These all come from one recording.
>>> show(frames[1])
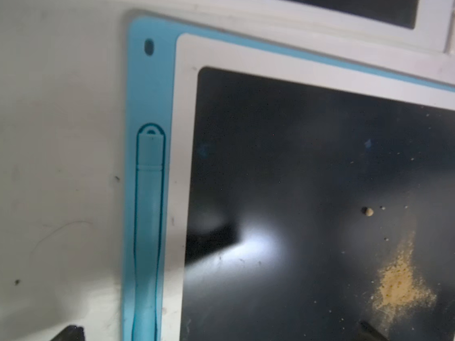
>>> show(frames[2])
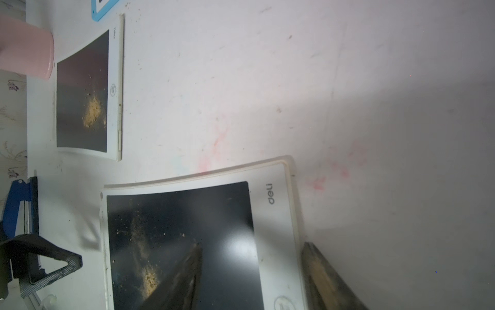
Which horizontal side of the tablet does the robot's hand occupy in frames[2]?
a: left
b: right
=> b: right
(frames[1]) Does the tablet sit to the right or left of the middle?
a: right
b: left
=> a: right
